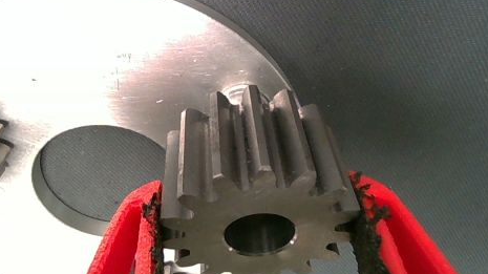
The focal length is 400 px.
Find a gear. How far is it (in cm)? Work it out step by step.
Pixel: (258, 199)
Opposite edges: (164, 190), (347, 175)
Span in the image = √((347 - 164)² + (190 - 175)²) = 184 px
Physical span ≈ 3.7 cm
Distance from the camera = focal length · physical span / span in the image = 400 · 3.7 / 184 = 8.0 cm
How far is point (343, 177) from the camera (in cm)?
7.9
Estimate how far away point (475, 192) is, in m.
0.149
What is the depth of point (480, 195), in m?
0.150
